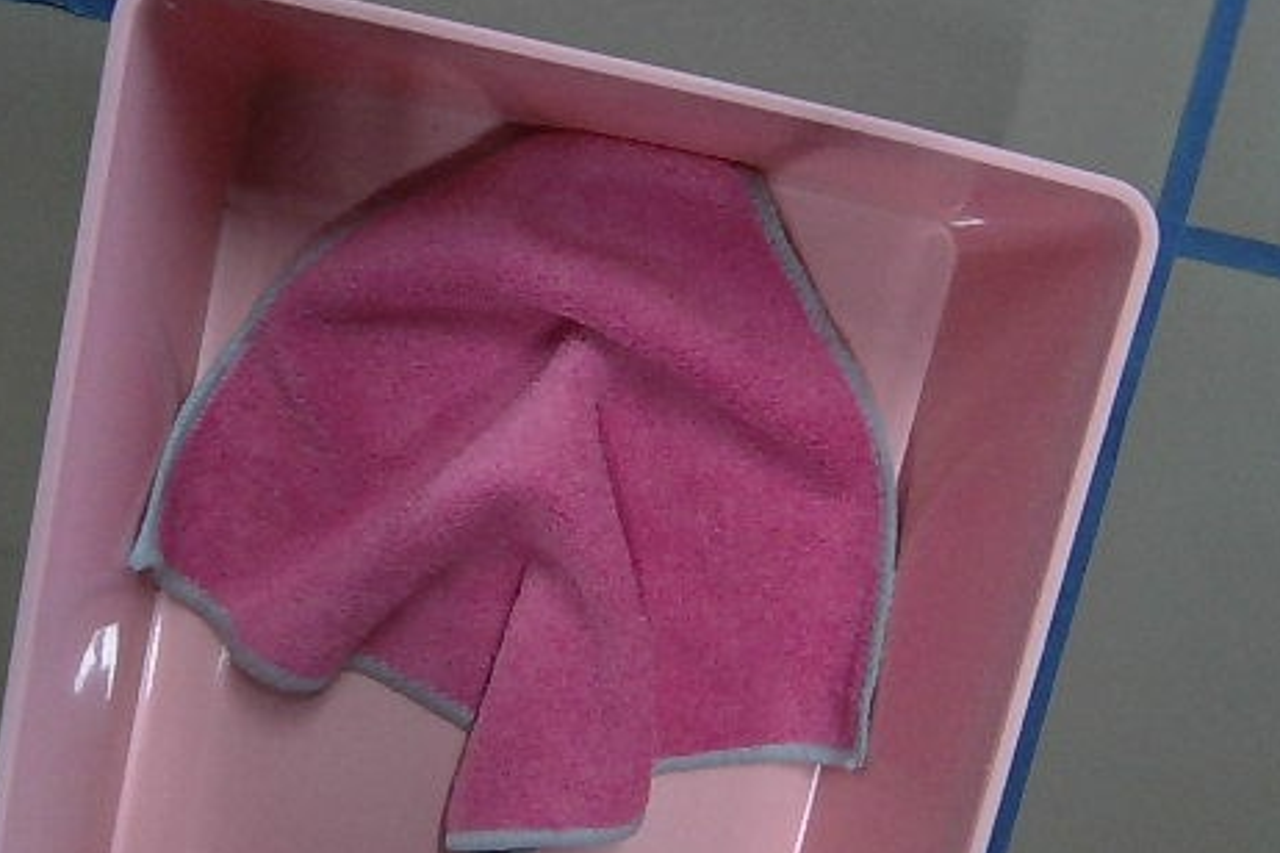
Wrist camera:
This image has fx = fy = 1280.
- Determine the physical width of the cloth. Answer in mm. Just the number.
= 217
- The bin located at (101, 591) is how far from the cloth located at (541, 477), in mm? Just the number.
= 126
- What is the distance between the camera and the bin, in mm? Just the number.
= 351
